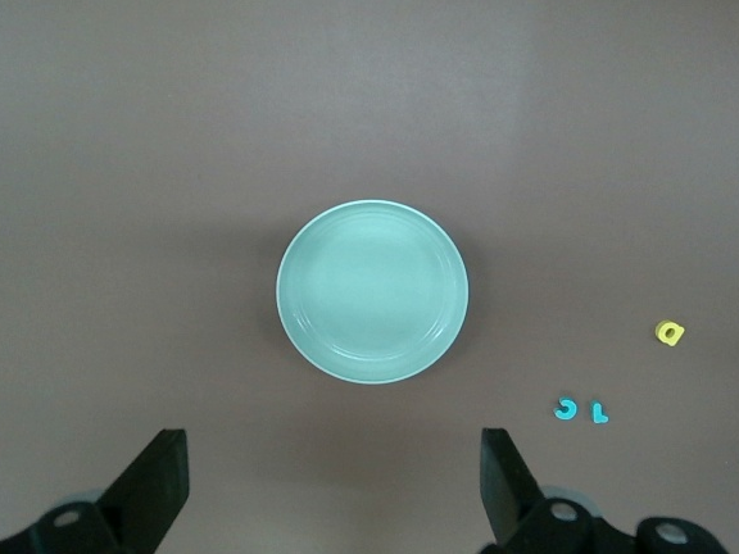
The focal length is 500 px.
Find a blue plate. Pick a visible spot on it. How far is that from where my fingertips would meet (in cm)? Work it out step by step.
Where the fingertips would meet: at (335, 439), depth ≈ 16.4 cm
Blue plate: at (372, 284), depth ≈ 53.3 cm
Ahead = object depth - fingertip depth = 53.3 - 16.4 = 36.9 cm
Right of the fingertips ≈ 1.6 cm
Down from the fingertips ≈ -2.8 cm
Total distance = √(ahead² + right² + down²) = √(36.9² + 1.6² + (-2.8)²) = 37.0 cm
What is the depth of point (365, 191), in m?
0.52
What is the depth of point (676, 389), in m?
0.56
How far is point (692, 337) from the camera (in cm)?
54.5
